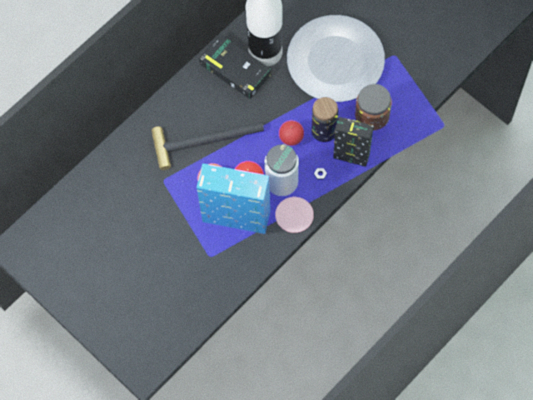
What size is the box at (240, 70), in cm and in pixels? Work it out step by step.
Physical size ≈ 17.3 cm
Edge pixels: (208, 47), (261, 85)
Apparent size = √((261 − 208)² + (85 − 47)²) = 65 px
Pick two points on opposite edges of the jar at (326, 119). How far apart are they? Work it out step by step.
Physical size ≈ 6.4 cm
Edge pixels: (311, 119), (337, 119)
Apparent size = 337 − 311 = 26 px
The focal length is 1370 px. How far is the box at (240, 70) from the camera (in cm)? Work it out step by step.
Distance = focal length × physical size / apparent size = 1370 × 17.3 / 65 = 364.6 cm
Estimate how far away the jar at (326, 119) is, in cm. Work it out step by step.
Distance = focal length × physical size / apparent size = 1370 × 6.4 / 26 = 337.2 cm
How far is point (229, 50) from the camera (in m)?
3.534
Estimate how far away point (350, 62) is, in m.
3.549
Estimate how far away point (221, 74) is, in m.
3.515
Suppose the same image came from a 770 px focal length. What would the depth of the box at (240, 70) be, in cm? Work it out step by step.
Distance = focal length × physical size / apparent size = 770 × 17.3 / 65 = 204.9 cm
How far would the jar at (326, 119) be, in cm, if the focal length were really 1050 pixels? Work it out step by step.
Distance = focal length × physical size / apparent size = 1050 × 6.4 / 26 = 258.5 cm
